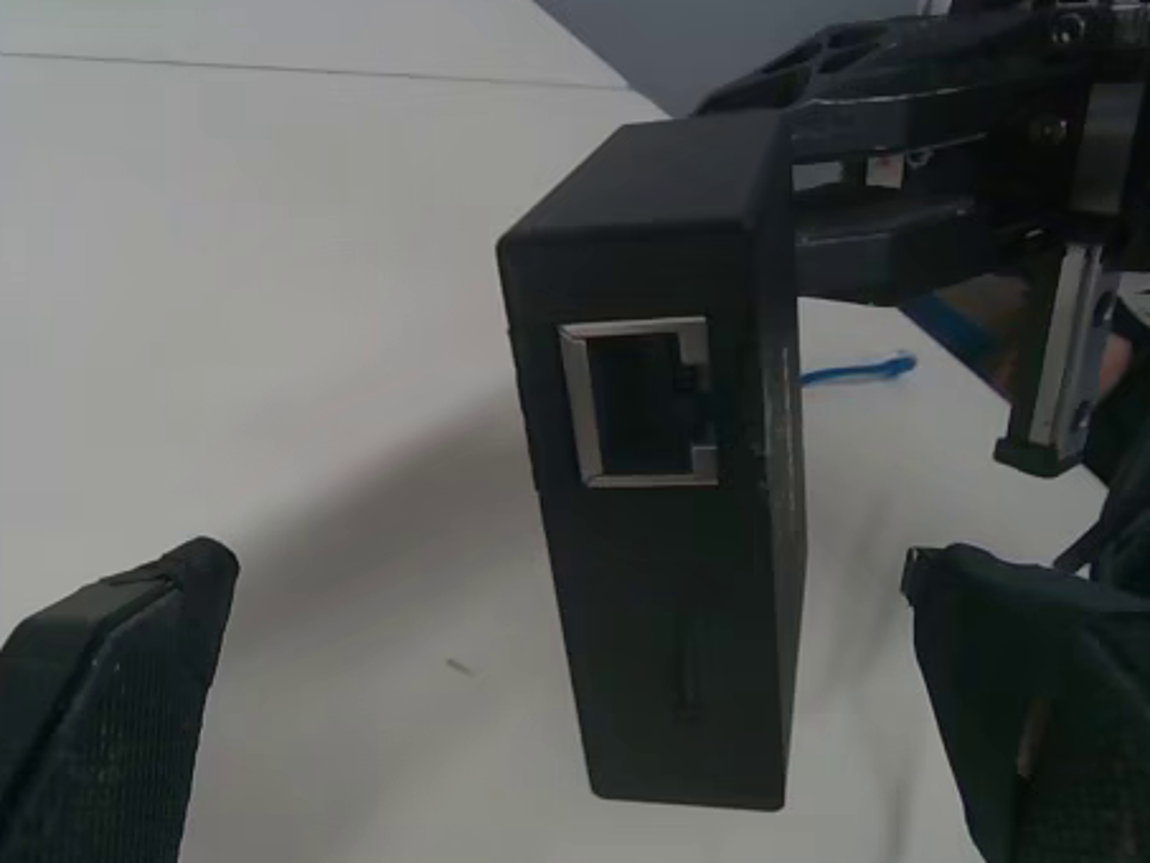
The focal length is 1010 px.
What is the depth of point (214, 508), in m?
0.22
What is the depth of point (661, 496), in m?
0.10
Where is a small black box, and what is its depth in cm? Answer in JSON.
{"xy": [651, 272], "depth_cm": 8.9}
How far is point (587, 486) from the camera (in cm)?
9.8
